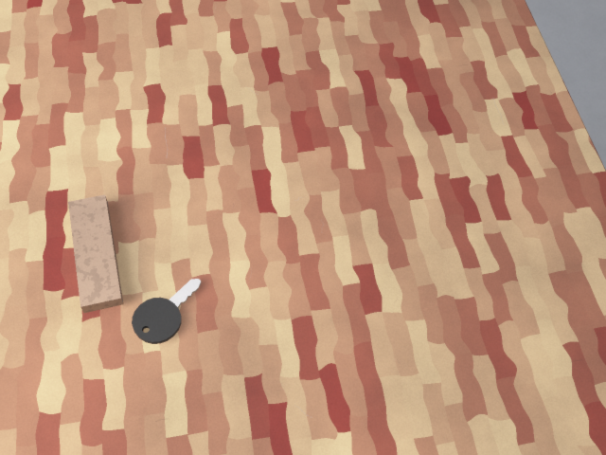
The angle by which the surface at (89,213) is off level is 0°.
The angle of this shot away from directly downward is 32°.
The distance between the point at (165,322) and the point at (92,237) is 0.07 meters.
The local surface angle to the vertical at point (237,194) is 90°.
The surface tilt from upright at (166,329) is 90°.
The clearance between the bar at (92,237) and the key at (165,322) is 0.01 meters.
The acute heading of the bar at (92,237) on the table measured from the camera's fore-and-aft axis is 19°.
